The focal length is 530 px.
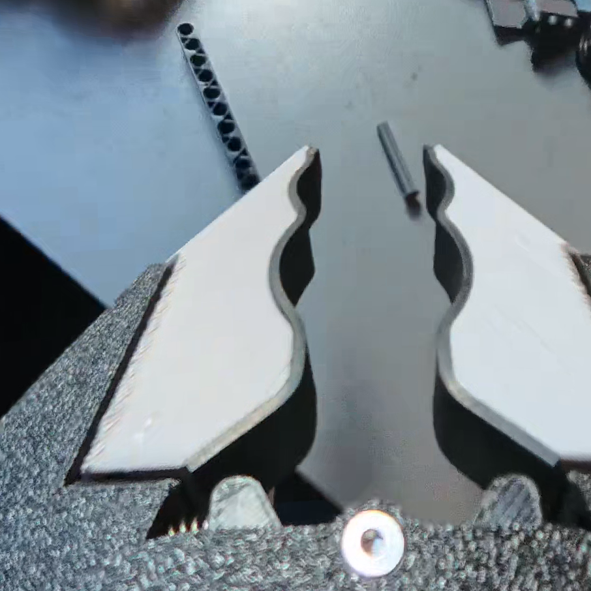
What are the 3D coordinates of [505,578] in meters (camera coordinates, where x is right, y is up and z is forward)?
(0.020, -0.026, 0.052)

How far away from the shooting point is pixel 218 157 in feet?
0.62

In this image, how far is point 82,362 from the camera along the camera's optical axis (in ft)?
0.27

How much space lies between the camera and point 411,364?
6.45 inches

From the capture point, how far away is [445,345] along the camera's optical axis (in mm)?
80

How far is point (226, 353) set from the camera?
81 millimetres

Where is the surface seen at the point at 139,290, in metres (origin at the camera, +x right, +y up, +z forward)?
(-0.025, 0.002, 0.094)

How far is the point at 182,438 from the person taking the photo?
7.2 cm

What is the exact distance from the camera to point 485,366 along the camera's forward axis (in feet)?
0.24

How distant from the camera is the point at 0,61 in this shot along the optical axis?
0.684 feet

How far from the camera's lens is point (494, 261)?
90mm
